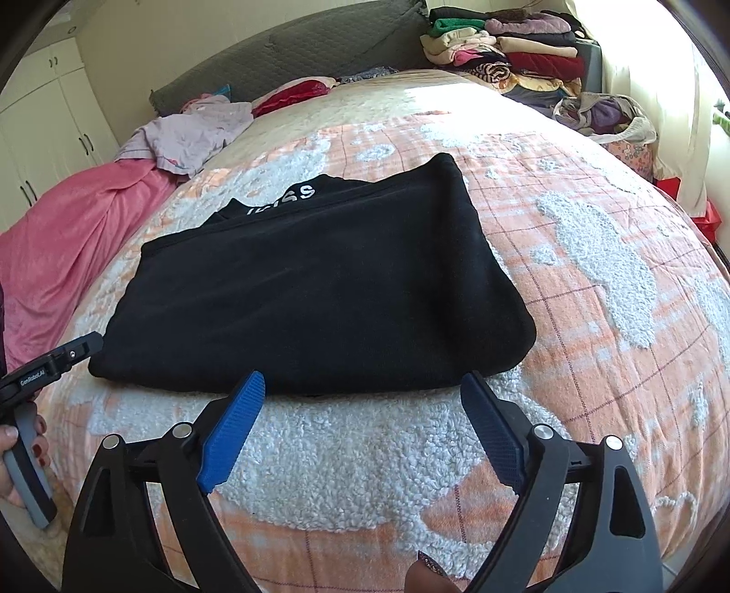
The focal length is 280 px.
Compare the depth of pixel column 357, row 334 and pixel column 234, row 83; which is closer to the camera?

pixel column 357, row 334

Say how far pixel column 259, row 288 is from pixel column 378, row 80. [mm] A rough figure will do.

1447

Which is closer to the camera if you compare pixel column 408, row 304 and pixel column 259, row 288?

pixel column 408, row 304

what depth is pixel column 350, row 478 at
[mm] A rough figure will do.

123

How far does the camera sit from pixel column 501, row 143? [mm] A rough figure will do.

333

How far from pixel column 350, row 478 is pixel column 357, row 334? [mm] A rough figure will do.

80

